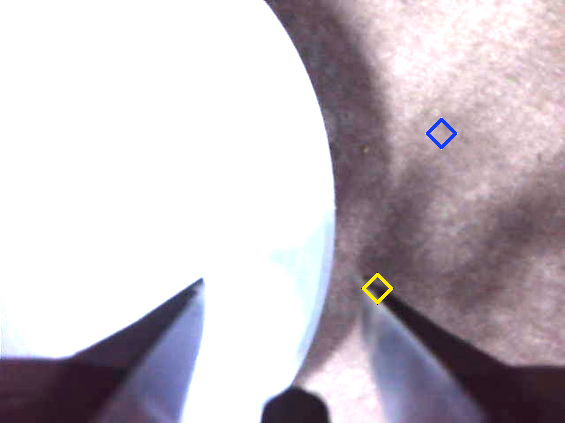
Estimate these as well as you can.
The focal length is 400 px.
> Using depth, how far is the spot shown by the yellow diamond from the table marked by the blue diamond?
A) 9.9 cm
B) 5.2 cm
B
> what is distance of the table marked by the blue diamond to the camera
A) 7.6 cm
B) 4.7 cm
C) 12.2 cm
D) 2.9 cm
C
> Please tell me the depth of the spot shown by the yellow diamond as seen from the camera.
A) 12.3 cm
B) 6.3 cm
A
